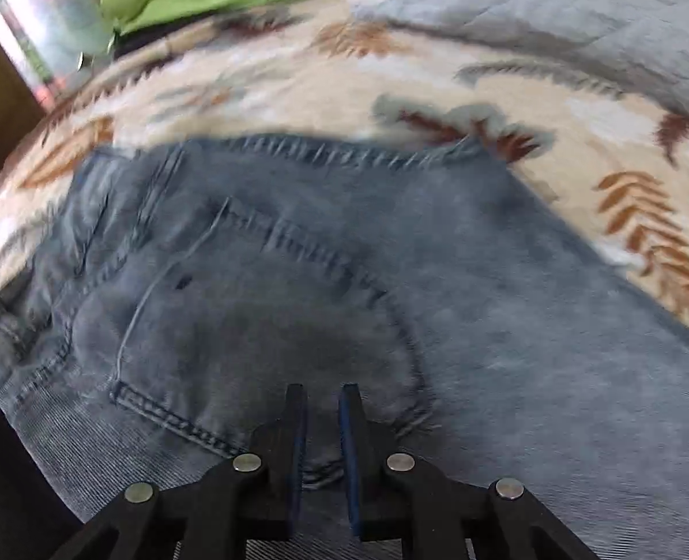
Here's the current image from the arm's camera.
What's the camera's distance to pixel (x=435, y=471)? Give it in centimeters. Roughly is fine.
7 centimeters
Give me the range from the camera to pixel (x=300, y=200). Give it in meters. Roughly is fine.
0.17 meters
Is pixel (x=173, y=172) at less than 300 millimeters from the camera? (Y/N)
Y
